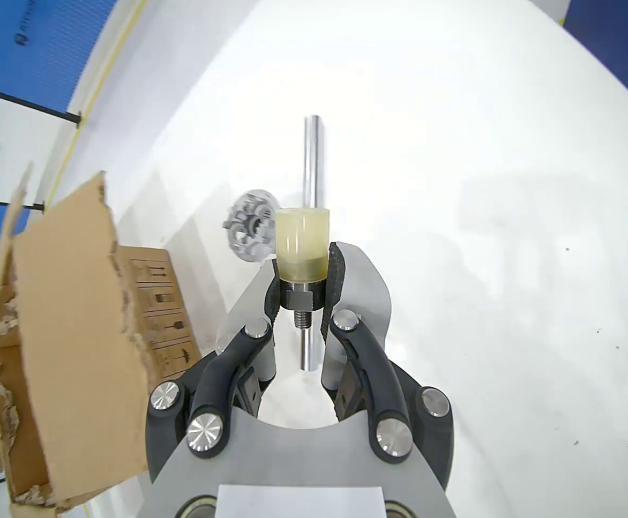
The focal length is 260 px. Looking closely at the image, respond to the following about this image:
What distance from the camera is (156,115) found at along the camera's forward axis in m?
1.570

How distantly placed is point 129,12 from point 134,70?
24.87 inches

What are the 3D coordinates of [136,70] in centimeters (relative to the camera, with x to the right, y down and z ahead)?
(-129.6, -137.4, 175.2)

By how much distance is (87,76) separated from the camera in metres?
2.094

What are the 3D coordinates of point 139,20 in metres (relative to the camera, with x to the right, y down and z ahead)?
(-1.343, -1.839, 1.795)

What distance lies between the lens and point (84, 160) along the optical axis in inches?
85.01

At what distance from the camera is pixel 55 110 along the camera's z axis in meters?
2.177

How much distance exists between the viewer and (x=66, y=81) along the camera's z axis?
2035 millimetres

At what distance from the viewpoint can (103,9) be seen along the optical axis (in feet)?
5.749

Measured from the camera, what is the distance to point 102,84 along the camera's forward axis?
2086 millimetres

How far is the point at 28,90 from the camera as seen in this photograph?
6.335 feet

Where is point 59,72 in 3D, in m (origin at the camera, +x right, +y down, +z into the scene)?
(-2.183, -1.607, 1.958)

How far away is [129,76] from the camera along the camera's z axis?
71.20 inches
